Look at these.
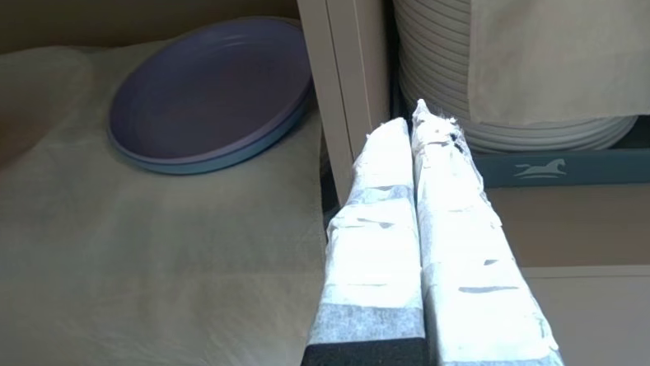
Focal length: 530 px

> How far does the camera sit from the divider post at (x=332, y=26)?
Close to 25.9 cm.
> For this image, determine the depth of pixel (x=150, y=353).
Pixel (x=150, y=353) sits about 49.2 cm away.
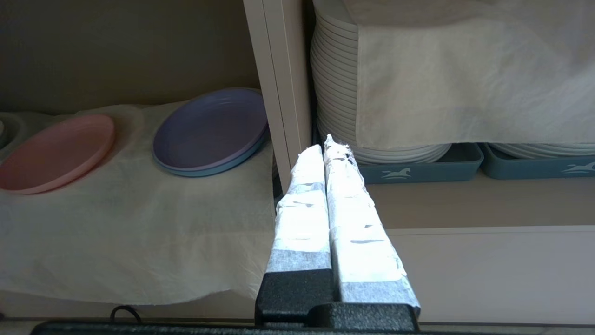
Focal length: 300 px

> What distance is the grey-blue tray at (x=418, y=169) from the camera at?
The camera is 41.7 cm from the grey-blue tray at (x=418, y=169).
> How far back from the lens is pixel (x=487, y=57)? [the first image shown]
34.3 cm from the camera.
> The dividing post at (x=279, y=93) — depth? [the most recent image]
The dividing post at (x=279, y=93) sits about 26.1 cm away.
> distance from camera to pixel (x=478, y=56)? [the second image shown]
Close to 30.9 cm.
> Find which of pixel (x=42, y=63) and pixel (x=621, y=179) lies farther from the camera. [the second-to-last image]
Pixel (x=42, y=63) is further away.
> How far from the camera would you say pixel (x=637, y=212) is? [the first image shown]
Roughly 39.1 cm.
